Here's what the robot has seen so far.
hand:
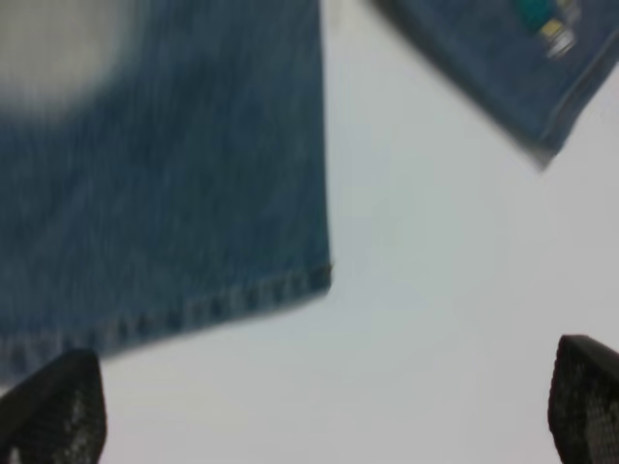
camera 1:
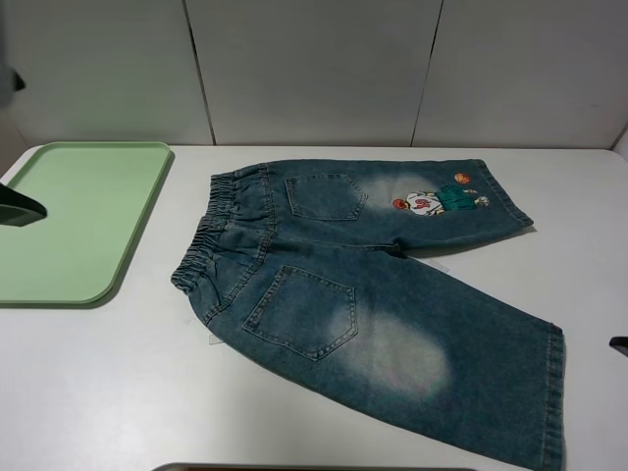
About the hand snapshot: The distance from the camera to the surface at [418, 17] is 36.7 cm.
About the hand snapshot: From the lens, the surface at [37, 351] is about 27.8 cm away.
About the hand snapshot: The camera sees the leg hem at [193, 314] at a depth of 31.1 cm.
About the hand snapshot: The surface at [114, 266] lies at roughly 29.0 cm from the camera.
